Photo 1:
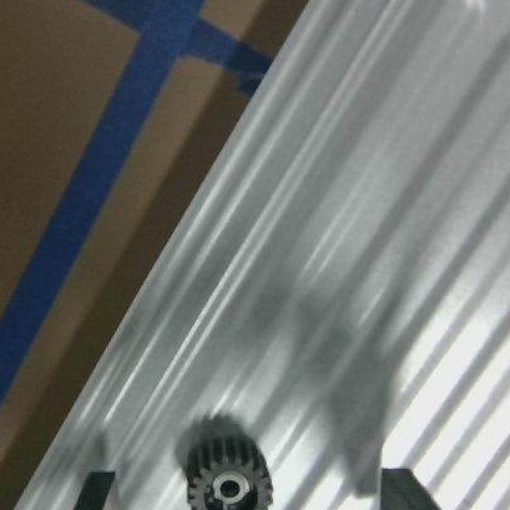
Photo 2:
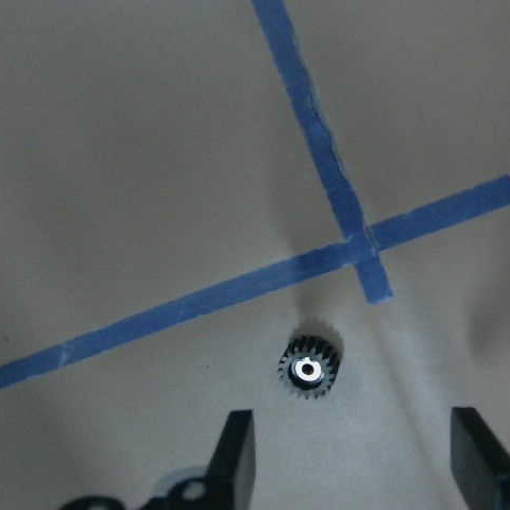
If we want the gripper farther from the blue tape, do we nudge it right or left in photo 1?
Right.
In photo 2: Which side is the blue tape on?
Right.
